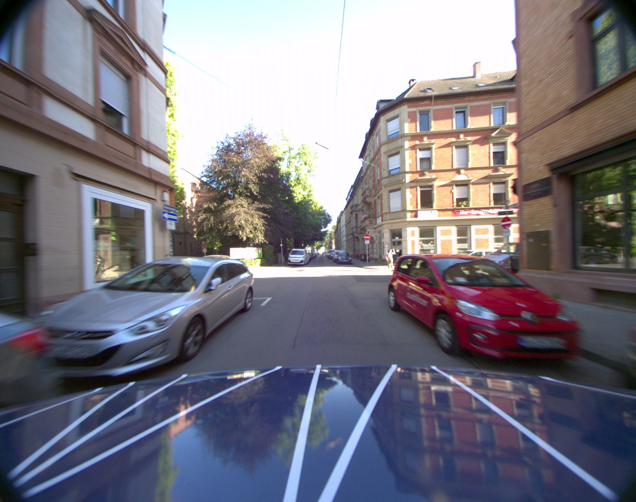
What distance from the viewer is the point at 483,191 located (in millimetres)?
19558

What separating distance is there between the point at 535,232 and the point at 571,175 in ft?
5.40

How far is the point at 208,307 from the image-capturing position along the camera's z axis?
3.93 meters

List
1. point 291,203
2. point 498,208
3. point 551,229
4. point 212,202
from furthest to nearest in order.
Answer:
1. point 291,203
2. point 212,202
3. point 498,208
4. point 551,229

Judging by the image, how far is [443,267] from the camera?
4.13m

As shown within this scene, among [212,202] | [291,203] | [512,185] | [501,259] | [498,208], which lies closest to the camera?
[512,185]

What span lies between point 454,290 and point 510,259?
33.5 feet

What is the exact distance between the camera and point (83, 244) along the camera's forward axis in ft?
17.6

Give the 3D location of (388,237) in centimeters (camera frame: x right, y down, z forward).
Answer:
(670, -154, 2171)

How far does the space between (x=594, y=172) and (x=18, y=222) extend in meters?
12.4

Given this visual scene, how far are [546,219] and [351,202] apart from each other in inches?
1612

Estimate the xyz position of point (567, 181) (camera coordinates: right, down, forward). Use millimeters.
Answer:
(6318, -1828, 5686)

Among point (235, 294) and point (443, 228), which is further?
point (443, 228)

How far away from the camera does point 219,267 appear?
4963 millimetres

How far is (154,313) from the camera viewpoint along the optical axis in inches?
122

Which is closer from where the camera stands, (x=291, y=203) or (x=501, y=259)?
(x=501, y=259)

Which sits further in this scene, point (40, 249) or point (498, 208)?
point (498, 208)

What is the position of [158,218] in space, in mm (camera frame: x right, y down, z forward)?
(-5594, -1226, 7788)

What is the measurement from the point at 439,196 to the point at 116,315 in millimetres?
22421

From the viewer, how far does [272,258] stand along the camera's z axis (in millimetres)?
25206

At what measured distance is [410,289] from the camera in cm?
445

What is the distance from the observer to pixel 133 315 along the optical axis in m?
3.03

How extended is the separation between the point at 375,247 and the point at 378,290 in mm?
16767
